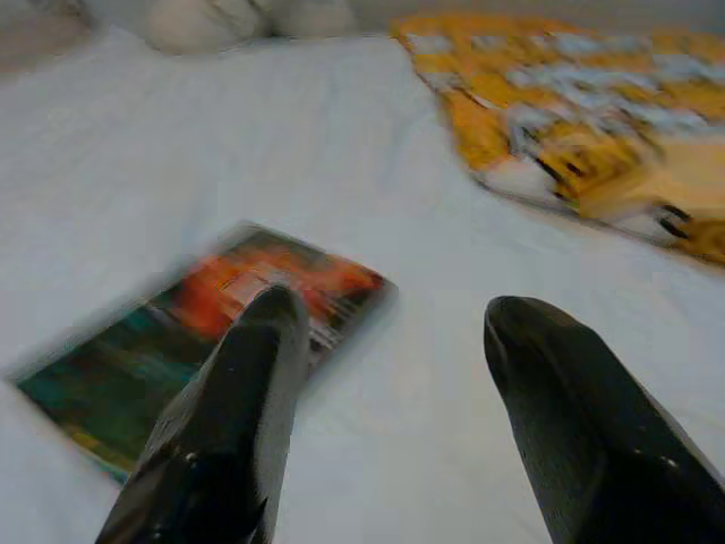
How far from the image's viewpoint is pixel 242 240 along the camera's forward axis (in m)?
0.387

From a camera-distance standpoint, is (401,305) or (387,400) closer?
(387,400)

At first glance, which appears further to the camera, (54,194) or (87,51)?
(87,51)

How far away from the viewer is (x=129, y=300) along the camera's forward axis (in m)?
0.339

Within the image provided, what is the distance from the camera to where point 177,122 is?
2.088 ft

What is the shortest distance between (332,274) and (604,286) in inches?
8.26

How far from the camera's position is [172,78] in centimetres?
81.6

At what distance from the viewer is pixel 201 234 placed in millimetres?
411

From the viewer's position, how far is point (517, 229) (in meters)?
0.417

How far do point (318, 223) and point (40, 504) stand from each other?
0.919ft

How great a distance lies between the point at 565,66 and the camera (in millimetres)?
859

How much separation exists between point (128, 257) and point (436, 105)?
484 mm

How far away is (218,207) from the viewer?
1.472 feet

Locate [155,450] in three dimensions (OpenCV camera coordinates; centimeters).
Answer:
(-2.8, 2.4, 6.2)

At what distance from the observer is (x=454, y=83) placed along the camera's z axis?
74.4 centimetres

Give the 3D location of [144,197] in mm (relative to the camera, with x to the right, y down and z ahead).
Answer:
(-221, -72, 464)

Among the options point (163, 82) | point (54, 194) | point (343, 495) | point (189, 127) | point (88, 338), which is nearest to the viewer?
point (343, 495)

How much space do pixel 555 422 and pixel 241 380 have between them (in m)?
0.048

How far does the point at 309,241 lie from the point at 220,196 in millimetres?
128

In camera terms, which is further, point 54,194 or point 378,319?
point 54,194

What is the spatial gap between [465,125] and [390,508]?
0.487 meters

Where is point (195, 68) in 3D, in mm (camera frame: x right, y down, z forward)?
(-312, -372, 852)

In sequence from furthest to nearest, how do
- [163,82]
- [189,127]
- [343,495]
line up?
[163,82], [189,127], [343,495]
